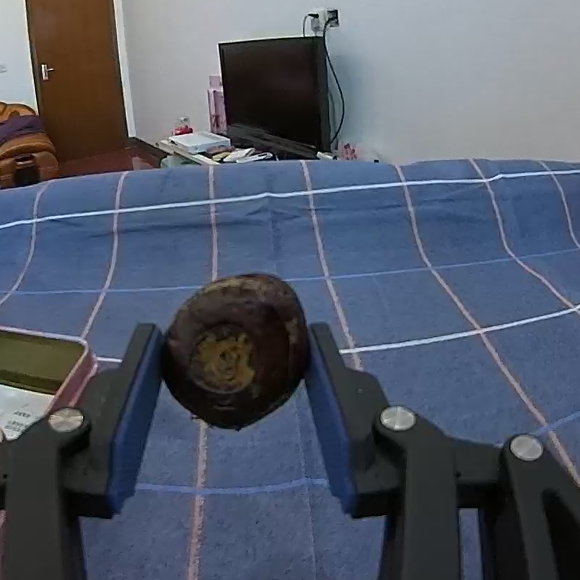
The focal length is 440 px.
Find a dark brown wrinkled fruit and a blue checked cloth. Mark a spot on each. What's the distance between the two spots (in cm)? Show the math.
Dark brown wrinkled fruit: at (237, 337), depth ≈ 10.6 cm
Blue checked cloth: at (446, 273), depth ≈ 32.6 cm
Offset in the image plane ≈ 17.2 cm
Depth offset = 32.6 − 10.6 = 22.0 cm
Total distance = √(offset in the image plane² + depth offset²) = √(17.2² + 22.0²) = 27.9 cm
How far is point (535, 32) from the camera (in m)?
0.88
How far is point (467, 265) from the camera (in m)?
0.33
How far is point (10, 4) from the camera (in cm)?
340.2
